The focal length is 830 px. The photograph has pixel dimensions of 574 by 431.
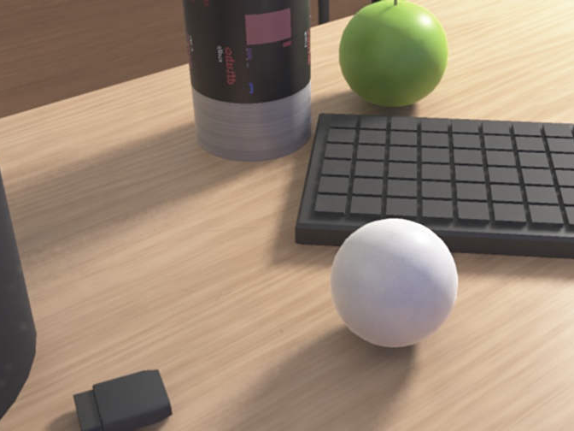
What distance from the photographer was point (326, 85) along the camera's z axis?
0.61 m

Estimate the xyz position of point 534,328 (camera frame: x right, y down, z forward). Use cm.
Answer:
(11.6, 5.3, 38.6)

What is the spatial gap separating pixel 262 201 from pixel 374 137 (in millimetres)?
82

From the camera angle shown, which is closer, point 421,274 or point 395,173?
point 421,274

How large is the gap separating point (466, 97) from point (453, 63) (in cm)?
5.9

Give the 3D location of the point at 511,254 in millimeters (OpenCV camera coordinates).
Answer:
(117, 20, 430)

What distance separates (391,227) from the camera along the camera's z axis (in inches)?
14.12

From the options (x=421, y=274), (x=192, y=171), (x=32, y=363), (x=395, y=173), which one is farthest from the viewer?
(x=192, y=171)

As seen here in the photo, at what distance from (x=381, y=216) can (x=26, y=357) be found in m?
0.19

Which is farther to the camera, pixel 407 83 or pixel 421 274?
pixel 407 83

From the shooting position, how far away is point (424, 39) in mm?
534

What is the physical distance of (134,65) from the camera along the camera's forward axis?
8.906 ft

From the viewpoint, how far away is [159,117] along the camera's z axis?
57.2 centimetres

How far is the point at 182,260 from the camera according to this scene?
43.8cm

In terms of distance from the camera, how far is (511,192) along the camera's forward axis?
0.45 meters

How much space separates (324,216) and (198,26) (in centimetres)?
13.6

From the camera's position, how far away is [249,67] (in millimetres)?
484

